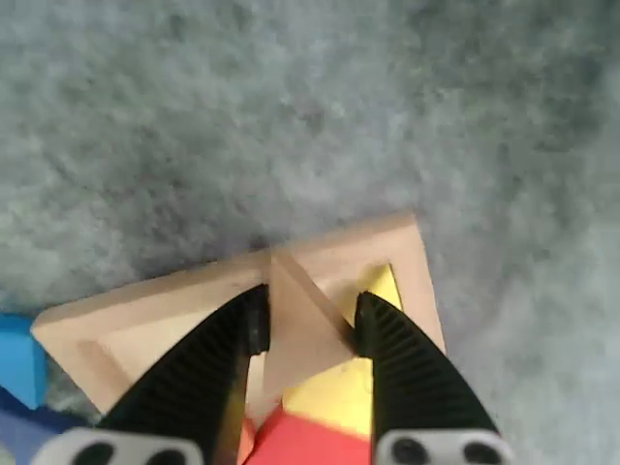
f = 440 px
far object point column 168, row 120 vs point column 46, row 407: point column 46, row 407
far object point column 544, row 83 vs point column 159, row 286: point column 159, row 286
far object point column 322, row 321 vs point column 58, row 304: point column 58, row 304
